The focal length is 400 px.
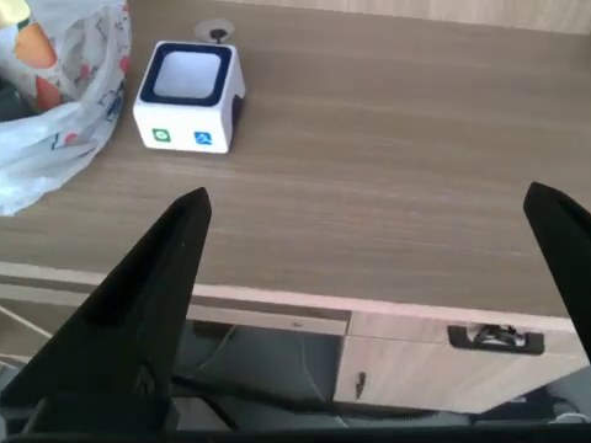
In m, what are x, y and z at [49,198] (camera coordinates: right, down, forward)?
(-0.249, -0.023, 0.433)

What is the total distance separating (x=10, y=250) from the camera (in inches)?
15.60

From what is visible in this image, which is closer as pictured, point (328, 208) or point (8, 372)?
point (328, 208)

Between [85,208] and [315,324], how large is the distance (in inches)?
10.33

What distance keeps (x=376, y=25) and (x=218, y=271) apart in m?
0.466

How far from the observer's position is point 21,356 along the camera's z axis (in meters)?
0.892

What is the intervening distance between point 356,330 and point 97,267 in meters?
0.262

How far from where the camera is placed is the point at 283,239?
15.53 inches

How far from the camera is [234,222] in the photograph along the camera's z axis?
41.1 cm

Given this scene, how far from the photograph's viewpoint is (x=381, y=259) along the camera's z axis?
378 mm

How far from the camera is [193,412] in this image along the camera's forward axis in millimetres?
906

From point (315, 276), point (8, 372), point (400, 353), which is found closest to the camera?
point (315, 276)

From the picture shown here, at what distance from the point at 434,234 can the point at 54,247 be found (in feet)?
1.194

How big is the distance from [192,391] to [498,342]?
735 mm

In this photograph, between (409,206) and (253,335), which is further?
(253,335)

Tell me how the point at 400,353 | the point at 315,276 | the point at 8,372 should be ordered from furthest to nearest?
the point at 8,372, the point at 400,353, the point at 315,276

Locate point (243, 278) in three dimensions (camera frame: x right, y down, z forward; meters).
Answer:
(-0.047, 0.052, 0.374)

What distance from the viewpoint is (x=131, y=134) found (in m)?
0.485

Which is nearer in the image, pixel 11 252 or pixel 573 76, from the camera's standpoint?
pixel 11 252

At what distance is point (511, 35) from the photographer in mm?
597

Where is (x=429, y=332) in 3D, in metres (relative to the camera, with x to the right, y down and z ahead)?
(0.143, 0.119, 0.418)

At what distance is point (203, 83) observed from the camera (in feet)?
1.402

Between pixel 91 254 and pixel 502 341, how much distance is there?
0.417 meters
